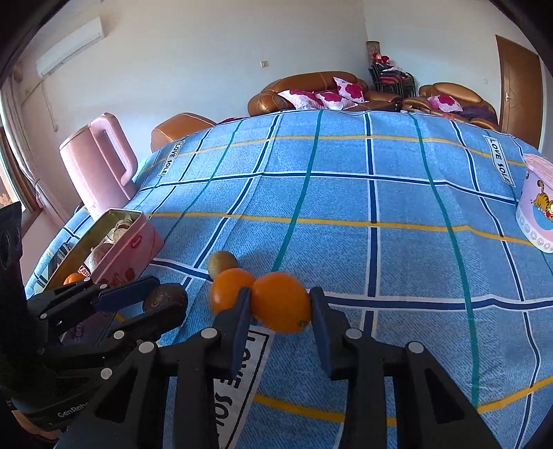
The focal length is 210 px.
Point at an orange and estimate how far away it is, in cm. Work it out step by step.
Location: (281, 304)
Edges: (280, 271), (280, 332)
Span in the image = 332 - 271 = 61 px
Physical span ~ 3.4 cm
Distance = focal length * physical span / span in the image = 210 * 3.4 / 61 = 11.7 cm
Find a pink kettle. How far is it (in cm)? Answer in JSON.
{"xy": [108, 187], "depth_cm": 33.6}
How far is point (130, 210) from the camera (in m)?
0.224
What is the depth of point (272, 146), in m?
0.301
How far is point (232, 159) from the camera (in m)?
0.322
